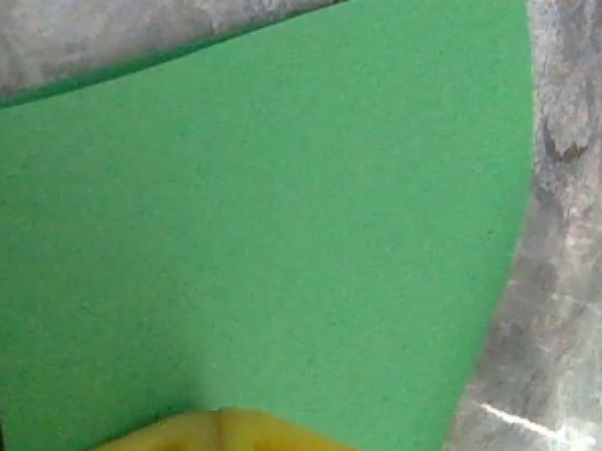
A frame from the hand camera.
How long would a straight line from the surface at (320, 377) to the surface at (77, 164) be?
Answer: 0.059 m
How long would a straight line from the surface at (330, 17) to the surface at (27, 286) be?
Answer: 0.050 m
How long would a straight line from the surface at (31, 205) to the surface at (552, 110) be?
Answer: 0.144 m
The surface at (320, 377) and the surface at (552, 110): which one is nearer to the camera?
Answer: the surface at (320, 377)
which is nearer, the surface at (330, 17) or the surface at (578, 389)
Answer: the surface at (330, 17)
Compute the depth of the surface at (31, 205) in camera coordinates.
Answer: 0.066 m
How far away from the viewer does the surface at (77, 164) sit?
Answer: 0.069 m
